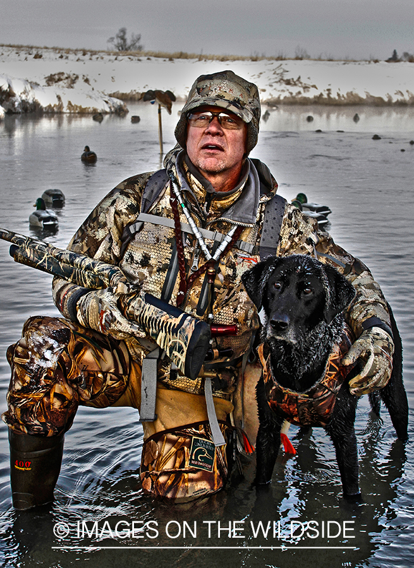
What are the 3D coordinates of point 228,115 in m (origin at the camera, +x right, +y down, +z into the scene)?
(0.12, -0.96, 3.83)

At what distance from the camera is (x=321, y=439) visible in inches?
173

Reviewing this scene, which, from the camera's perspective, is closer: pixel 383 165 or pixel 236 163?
pixel 236 163

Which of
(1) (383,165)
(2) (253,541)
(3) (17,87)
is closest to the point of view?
(2) (253,541)

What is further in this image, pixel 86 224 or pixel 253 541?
pixel 86 224

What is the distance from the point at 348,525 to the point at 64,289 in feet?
6.24

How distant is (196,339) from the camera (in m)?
3.11

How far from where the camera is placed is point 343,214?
40.0 feet

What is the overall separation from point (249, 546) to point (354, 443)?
750mm

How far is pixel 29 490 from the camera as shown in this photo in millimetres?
3330

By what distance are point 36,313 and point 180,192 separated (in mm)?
2944

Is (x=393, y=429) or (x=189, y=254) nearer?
(x=189, y=254)

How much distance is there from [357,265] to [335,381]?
84 cm

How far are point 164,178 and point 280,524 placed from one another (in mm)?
1984

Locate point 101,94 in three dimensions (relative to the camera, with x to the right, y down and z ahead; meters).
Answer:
(-7.86, -14.09, 50.19)

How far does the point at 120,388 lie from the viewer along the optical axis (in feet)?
12.0

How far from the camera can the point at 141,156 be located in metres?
19.7

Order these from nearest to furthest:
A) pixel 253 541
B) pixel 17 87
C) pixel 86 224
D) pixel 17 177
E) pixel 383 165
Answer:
pixel 253 541 → pixel 86 224 → pixel 17 177 → pixel 383 165 → pixel 17 87

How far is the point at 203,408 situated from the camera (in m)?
3.77

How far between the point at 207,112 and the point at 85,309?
1.35 m

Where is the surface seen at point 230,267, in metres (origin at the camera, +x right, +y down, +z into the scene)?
(0.13, -0.09, 3.78)

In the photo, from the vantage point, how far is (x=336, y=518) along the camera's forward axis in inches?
136

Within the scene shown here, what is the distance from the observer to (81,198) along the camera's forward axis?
42.8 ft
